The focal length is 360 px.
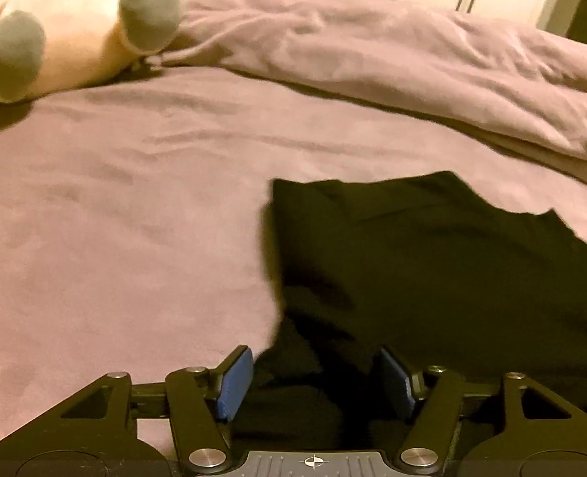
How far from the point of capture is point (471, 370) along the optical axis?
18.0cm

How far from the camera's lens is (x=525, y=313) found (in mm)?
218

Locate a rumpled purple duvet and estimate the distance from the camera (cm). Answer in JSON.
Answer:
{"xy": [408, 69], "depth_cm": 46.5}

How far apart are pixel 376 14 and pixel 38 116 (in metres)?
0.52

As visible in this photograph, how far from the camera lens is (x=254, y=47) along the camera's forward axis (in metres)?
0.47

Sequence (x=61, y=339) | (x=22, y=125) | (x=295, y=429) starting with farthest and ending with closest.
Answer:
(x=22, y=125) > (x=61, y=339) > (x=295, y=429)

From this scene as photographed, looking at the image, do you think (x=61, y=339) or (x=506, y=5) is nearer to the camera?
(x=61, y=339)

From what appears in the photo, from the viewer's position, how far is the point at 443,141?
17.01 inches

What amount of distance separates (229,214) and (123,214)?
80 millimetres

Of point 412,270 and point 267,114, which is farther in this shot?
point 267,114

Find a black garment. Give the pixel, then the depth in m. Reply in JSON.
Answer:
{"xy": [456, 276], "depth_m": 0.236}

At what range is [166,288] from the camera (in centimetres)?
20.6

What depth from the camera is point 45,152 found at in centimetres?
28.5

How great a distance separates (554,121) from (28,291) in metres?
0.69

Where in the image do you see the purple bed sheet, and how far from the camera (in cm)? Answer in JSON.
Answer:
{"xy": [96, 238], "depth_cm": 22.3}

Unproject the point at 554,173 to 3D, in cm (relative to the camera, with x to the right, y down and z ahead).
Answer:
(42.4, -11.7, 46.9)

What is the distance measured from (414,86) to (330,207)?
30.6 centimetres

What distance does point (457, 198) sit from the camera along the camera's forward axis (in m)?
0.30

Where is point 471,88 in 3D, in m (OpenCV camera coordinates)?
(0.265, -0.235, 0.465)

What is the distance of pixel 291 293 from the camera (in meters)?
0.21
